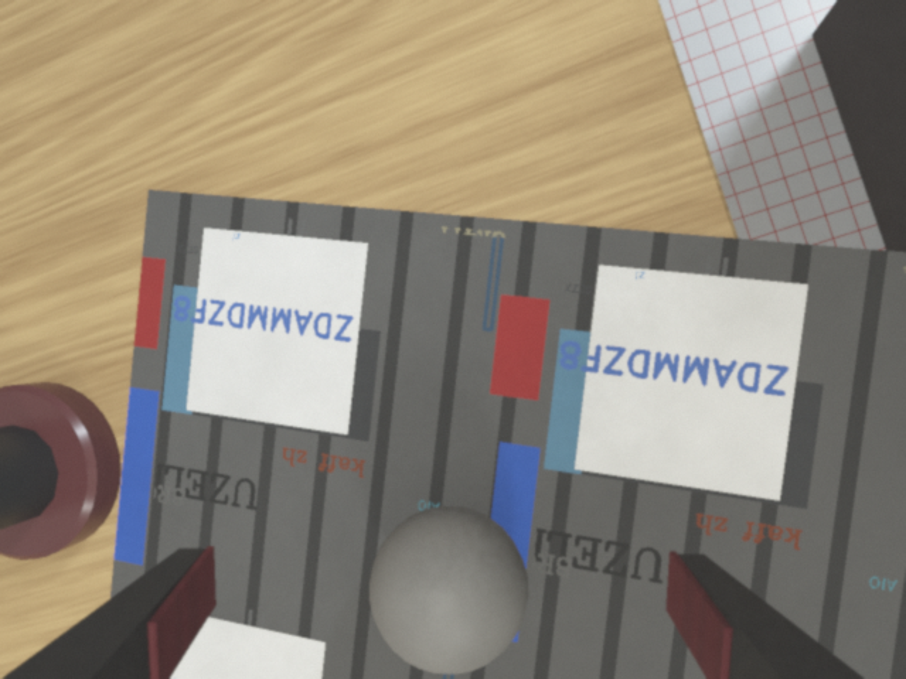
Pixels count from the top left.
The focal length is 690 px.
The ball at pixel 449,590 has a depth from the camera of 261 mm.
Measured against the claw, point 38,276 lies left.
The lateral move that lines the hand up with the ball at pixel 449,590 is 2 mm to the right.
Measured from the fingertips, point 256,664 is 260 mm away.
In the wrist camera image, the vertical offset of the ball at pixel 449,590 from the gripper's pointing line is 65 mm down.
You point straight at point 508,241 after moving 29 mm to the right and 65 mm up.
